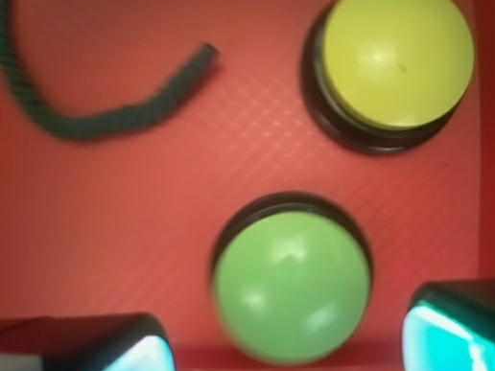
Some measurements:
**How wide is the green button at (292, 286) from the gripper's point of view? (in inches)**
About 2.9 inches

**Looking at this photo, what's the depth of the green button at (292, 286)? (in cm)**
About 14.2 centimeters

